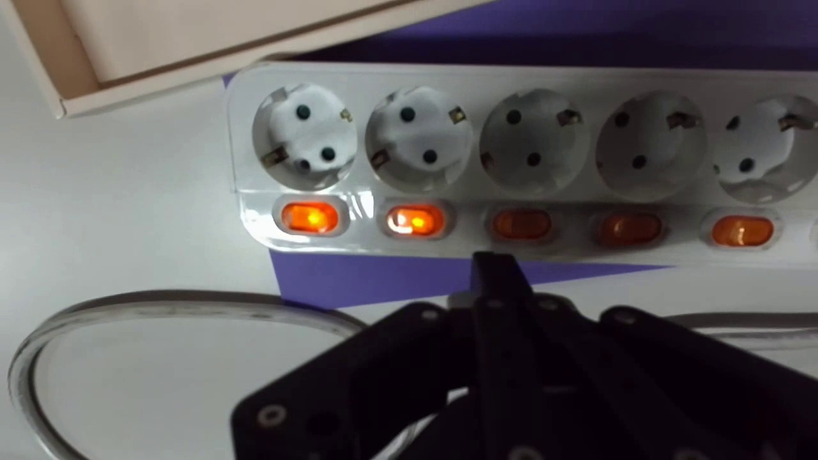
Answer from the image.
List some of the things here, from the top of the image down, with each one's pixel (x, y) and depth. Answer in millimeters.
- purple paper sheet: [725, 34], 193 mm
- white power strip: [662, 167], 187 mm
- grey power cable: [176, 304], 235 mm
- grey power cable: [801, 333], 231 mm

